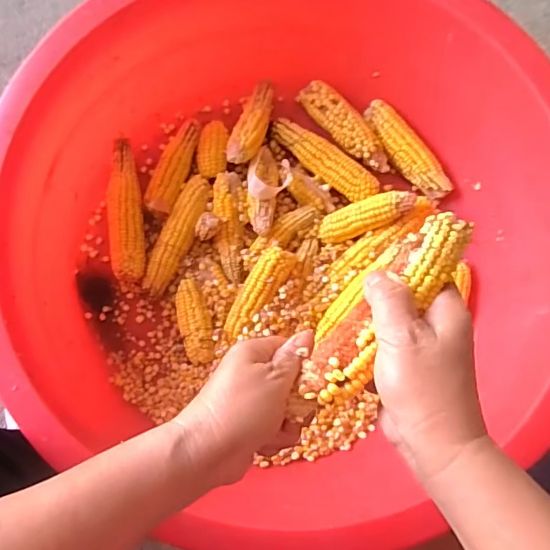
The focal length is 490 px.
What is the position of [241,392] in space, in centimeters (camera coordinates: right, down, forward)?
(-2.2, 7.1, 28.3)

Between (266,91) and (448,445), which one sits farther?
(266,91)

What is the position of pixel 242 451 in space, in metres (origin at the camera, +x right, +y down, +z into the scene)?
(-0.021, 0.107, 0.283)

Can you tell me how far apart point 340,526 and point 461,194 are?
47.3 cm

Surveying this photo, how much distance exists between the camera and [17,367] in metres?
0.473

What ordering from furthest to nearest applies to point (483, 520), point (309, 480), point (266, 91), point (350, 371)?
point (266, 91), point (309, 480), point (350, 371), point (483, 520)

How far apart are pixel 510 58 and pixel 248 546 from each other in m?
0.598

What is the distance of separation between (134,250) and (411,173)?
39.6cm

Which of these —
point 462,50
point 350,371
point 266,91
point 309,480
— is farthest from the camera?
point 266,91

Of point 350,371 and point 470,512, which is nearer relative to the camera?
point 470,512

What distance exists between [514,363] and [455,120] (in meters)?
0.320

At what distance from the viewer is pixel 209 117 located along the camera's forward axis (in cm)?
76.0

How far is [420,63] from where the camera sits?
0.692 metres

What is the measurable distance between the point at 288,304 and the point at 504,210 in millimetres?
289

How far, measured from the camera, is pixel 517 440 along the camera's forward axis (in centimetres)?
52.7

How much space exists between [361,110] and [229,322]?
1.195 feet

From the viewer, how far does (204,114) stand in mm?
758

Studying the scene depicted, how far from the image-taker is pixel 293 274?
0.663m

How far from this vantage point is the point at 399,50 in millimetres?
692

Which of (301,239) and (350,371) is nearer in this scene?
(350,371)

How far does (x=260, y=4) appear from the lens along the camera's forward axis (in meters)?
0.658

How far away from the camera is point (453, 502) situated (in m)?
0.275

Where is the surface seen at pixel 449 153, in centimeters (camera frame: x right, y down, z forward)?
(22.3, -15.6, 74.4)
